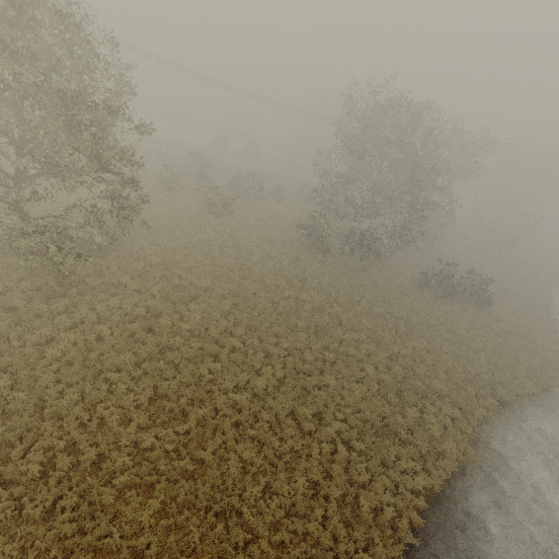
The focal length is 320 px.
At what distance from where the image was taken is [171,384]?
13494 millimetres

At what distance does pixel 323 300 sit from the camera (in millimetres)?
23252

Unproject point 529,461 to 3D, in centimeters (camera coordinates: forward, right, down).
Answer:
(1676, 1333, 970)

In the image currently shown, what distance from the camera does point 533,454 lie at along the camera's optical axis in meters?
17.3

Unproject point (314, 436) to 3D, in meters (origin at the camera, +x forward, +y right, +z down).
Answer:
(13.83, 1.53, 6.86)

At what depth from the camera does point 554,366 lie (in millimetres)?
24683

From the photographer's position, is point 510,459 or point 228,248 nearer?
point 510,459

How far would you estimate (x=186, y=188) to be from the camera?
34402mm

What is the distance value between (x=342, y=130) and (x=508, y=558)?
88.1 feet

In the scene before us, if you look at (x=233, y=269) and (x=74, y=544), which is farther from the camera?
(x=233, y=269)

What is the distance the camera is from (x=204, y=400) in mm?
13886

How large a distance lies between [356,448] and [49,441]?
11.8 m

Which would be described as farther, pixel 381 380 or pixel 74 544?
pixel 381 380

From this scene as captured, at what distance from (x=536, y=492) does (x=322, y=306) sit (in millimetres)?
14670

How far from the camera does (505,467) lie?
1588 cm

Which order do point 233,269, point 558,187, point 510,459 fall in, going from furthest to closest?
point 558,187, point 233,269, point 510,459

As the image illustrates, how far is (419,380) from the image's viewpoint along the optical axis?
63.5 ft

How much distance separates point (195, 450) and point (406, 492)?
28.4 feet

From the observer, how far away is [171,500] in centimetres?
1051

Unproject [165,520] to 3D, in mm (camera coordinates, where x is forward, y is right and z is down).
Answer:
(10005, -3616, 7649)

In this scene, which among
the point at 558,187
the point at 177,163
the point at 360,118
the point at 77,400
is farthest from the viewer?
the point at 558,187
